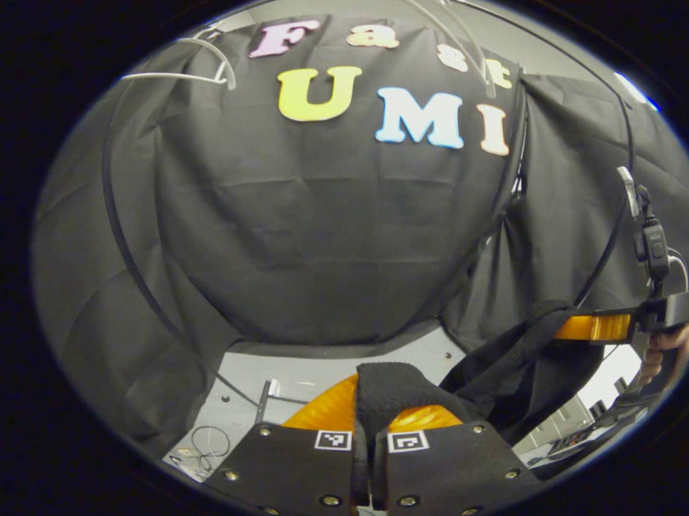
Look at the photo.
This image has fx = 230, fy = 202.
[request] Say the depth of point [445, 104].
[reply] 64.5 cm.
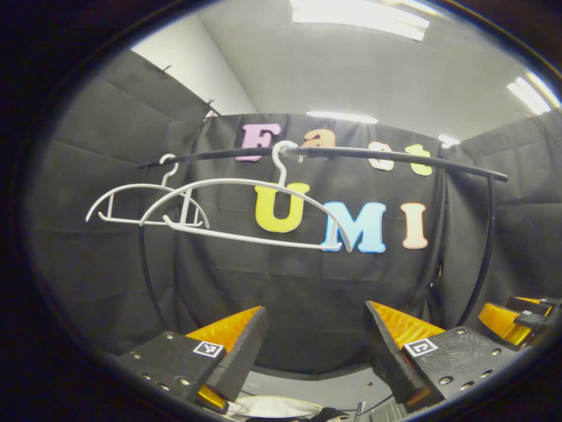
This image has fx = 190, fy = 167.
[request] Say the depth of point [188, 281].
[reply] 103.5 cm.
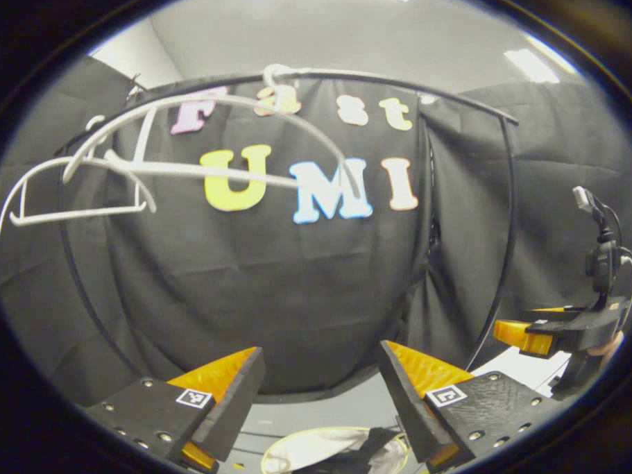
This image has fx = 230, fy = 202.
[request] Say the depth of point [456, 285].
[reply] 90.4 cm.
